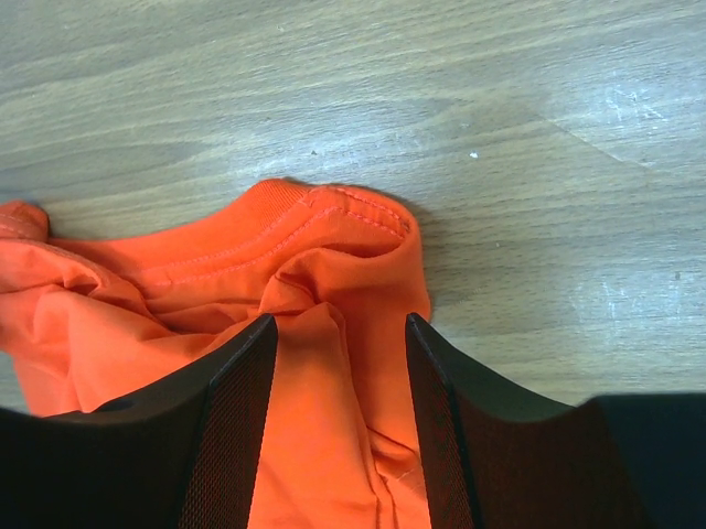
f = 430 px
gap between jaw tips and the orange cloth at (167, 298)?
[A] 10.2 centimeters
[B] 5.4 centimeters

[A]

